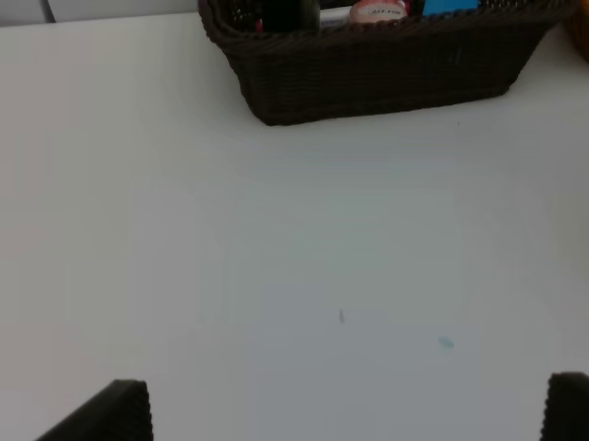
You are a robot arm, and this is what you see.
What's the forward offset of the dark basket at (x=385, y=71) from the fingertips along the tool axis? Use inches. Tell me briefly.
It's 15.7 in.
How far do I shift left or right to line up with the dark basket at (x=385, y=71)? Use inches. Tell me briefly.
Close to 1.7 in to the right.
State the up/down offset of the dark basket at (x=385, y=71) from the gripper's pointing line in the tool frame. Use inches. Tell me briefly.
Target offset 0.5 in up.
